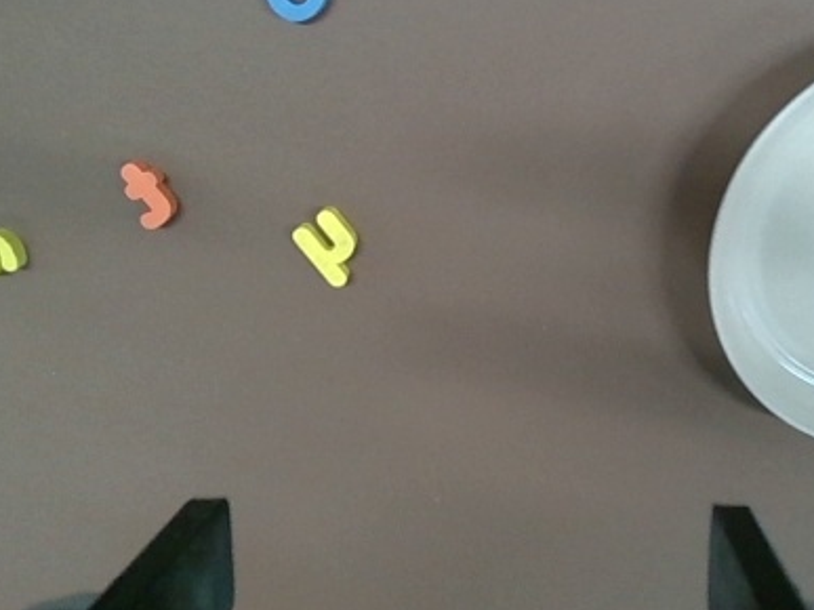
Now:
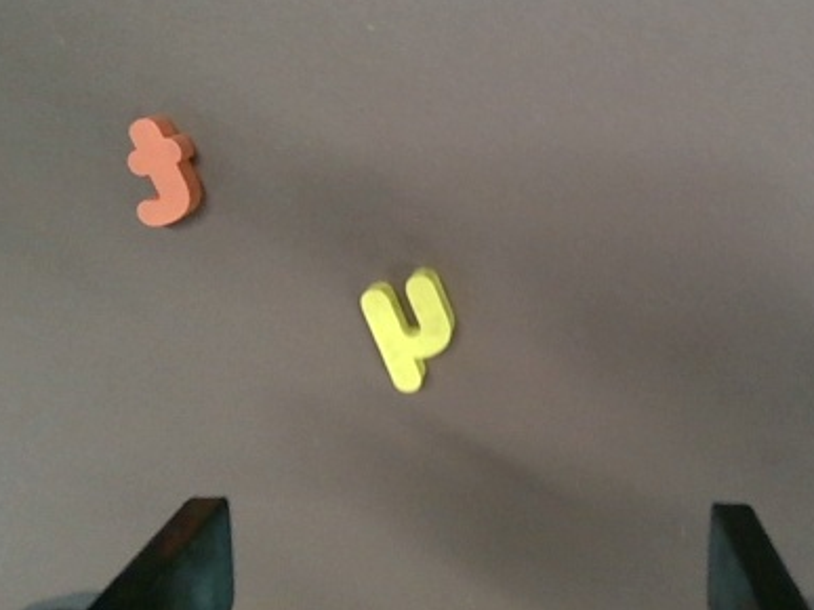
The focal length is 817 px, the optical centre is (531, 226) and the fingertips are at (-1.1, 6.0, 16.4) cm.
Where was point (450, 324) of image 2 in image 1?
[352, 235]
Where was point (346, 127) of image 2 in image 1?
[249, 133]
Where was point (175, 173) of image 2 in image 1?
[156, 192]
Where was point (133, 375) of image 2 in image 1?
[170, 330]
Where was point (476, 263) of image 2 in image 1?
[358, 193]
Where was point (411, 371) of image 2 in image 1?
[338, 272]
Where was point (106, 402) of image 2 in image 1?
[159, 353]
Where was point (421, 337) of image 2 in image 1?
[337, 249]
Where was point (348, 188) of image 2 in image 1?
[263, 171]
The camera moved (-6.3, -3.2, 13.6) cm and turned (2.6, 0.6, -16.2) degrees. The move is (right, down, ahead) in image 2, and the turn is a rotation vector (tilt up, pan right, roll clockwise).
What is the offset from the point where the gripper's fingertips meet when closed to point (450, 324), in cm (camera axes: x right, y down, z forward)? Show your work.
Match in image 1: (352, 235)
Lens distortion: small
With the camera's turn undone = (352, 235) rotated by (-2.6, -0.6, 16.2) degrees = (343, 220)
Parallax in x = 343 - 450 = -107 px
Pixels from centre = 343 - 531 = -188 px
Depth = (focal length * move right - pixels from centre * move ahead) / parallax = (817 * (-6.3) - (-188) * 13.6) / (-107) = (-5147.1 - (-2556.8)) / (-107) = -2590.3 / (-107) = 24.2 cm
Right of the camera = (x - centre x) * depth / focal length = (450 - 531) * 24.2 / 817 = -2.4 cm
Down from the camera = (y - centre y) * depth / focal length = (324 - 226) * 24.2 / 817 = 2.9 cm
From the fingertips = (right, down, depth) - fingertips = (-2.4, 2.9, 24.2) - (-1.1, 6.0, 16.4) = (-1.3, -3.1, 7.8) cm
Would the fingertips close on that exact spot? no
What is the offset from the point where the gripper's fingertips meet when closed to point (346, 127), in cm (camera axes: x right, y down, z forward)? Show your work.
Match in image 1: (249, 133)
Lens distortion: small
With the camera's turn undone = (249, 133) rotated by (-2.6, -0.6, 16.2) degrees = (273, 94)
Parallax in x = 273 - 346 = -73 px
Pixels from centre = 273 - 531 = -258 px
Depth = (focal length * move right - pixels from centre * move ahead) / parallax = (817 * (-6.3) - (-258) * 13.6) / (-73) = (-5147.1 - (-3508.8)) / (-73) = -1638.3 / (-73) = 22.4 cm
Right of the camera = (x - centre x) * depth / focal length = (346 - 531) * 22.4 / 817 = -5.1 cm
Down from the camera = (y - centre y) * depth / focal length = (127 - 226) * 22.4 / 817 = -2.7 cm
From the fingertips = (right, down, depth) - fingertips = (-5.1, -2.7, 22.4) - (-1.1, 6.0, 16.4) = (-4.0, -8.7, 6.0) cm
Would the fingertips close on that exact spot? no
